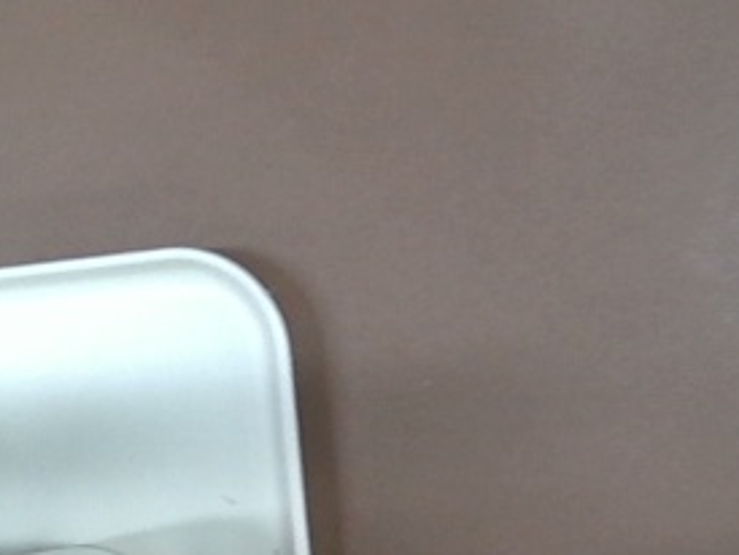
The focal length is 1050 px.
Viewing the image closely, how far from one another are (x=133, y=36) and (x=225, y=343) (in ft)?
0.320

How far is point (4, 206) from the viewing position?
33.4 centimetres

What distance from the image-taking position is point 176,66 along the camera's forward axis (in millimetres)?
326

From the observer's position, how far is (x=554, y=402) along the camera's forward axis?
30.1 cm

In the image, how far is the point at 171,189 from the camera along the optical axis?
0.325 meters

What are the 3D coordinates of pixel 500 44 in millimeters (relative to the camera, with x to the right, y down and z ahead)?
(38, -66, 309)

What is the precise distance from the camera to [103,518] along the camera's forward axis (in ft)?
1.055

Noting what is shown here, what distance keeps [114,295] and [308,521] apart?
0.091 m

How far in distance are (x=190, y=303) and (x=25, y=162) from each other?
0.070 m

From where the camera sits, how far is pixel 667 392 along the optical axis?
0.969 feet

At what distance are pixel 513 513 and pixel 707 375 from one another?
6.8cm

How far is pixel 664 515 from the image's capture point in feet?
0.962

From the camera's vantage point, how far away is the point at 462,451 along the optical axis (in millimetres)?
305

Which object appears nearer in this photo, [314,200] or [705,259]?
[705,259]

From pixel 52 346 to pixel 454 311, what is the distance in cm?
12.5

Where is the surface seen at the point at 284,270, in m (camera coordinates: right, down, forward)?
(-0.025, -0.001, 0.318)

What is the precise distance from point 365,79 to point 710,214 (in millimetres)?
107

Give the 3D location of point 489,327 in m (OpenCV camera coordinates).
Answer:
(0.035, 0.015, 0.306)

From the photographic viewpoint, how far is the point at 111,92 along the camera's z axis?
1.082ft
